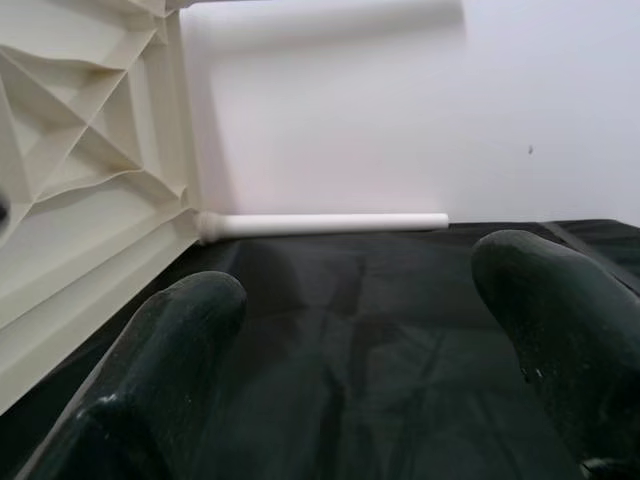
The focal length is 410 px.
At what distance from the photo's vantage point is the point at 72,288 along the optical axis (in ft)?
1.076

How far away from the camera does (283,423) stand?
0.226m

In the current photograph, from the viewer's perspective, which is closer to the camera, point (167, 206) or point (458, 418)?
point (458, 418)

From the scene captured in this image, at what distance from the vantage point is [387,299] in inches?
14.89

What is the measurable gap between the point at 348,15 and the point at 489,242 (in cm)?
55.6

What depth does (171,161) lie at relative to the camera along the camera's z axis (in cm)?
51.4

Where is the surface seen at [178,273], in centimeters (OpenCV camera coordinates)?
(-16.4, 4.7, 46.7)

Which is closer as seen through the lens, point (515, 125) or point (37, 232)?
point (37, 232)

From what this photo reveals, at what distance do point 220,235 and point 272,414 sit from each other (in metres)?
0.420

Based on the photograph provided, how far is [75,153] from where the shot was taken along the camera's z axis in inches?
12.61

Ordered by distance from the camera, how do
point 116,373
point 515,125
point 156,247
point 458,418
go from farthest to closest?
point 515,125 > point 156,247 > point 458,418 > point 116,373

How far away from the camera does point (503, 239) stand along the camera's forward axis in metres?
0.091

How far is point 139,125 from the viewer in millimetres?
433

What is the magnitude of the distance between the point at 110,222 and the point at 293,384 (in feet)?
0.802

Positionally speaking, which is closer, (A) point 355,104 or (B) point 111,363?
(B) point 111,363

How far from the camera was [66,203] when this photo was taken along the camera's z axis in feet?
1.059

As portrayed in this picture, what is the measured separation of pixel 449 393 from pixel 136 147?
369mm

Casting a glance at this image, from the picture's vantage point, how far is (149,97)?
460 mm

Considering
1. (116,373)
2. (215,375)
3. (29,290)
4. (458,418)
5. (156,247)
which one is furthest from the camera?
(156,247)

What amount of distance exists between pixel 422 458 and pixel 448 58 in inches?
20.82

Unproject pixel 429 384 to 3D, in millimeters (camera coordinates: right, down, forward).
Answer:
(70, 96, 254)

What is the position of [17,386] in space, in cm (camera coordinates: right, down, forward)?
(-20.3, 10.4, 26.9)

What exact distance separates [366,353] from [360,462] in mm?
97
